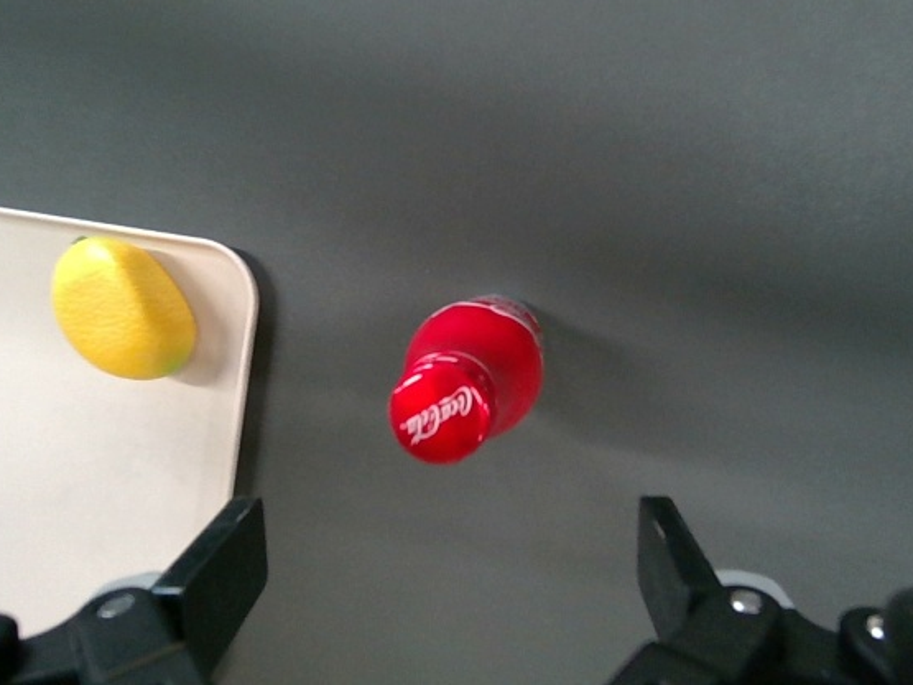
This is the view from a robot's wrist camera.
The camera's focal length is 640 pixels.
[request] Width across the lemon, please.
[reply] 58 mm.
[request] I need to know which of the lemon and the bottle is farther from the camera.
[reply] The lemon.
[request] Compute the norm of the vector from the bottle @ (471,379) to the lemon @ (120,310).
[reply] 231 mm.
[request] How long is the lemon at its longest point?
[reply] 83 mm.
